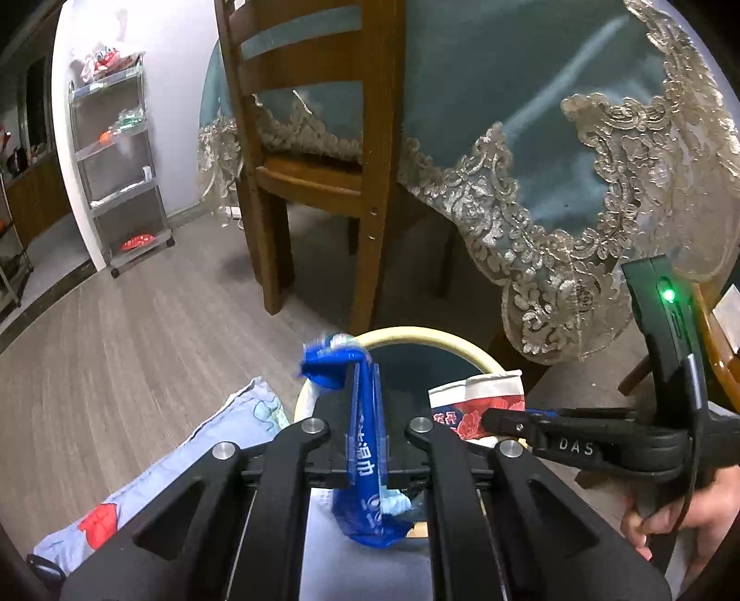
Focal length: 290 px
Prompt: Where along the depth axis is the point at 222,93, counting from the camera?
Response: 43.5 cm

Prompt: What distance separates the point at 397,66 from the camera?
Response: 23.7 cm

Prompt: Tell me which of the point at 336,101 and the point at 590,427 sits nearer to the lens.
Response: the point at 590,427

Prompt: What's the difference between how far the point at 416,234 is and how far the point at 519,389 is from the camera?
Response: 96.1 cm

